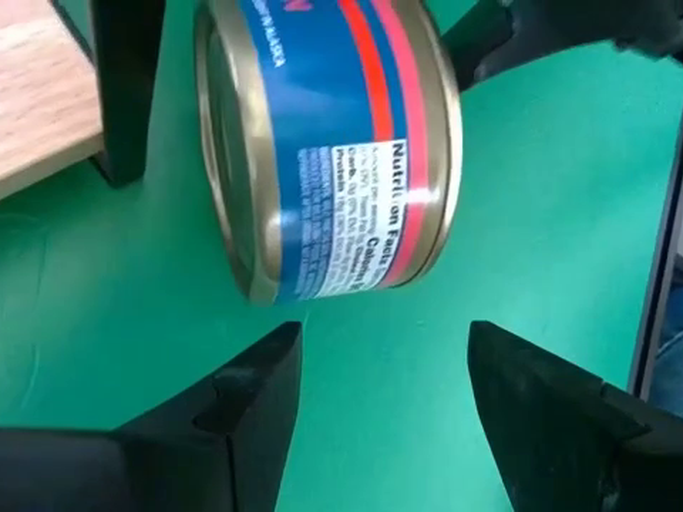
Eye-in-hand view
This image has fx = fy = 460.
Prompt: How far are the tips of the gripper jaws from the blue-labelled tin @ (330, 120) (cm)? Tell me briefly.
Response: roughly 5.2 centimeters

